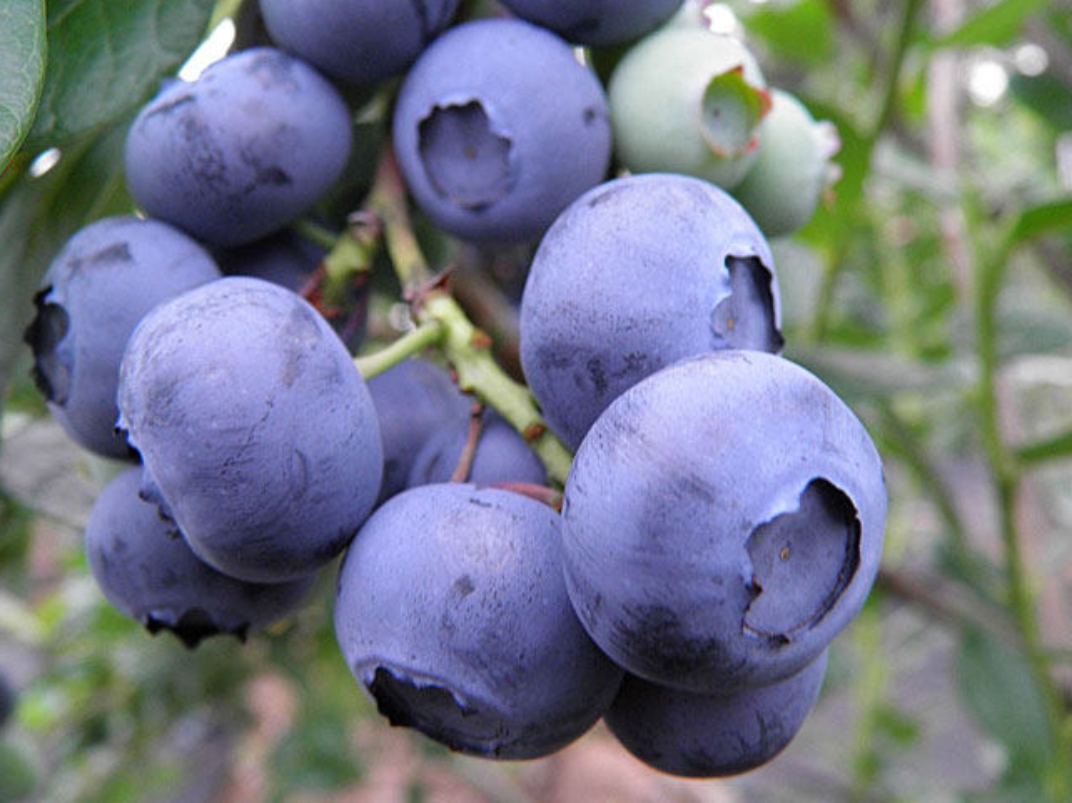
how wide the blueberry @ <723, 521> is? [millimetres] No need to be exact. 17 millimetres
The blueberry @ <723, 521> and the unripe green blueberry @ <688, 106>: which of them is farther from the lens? the unripe green blueberry
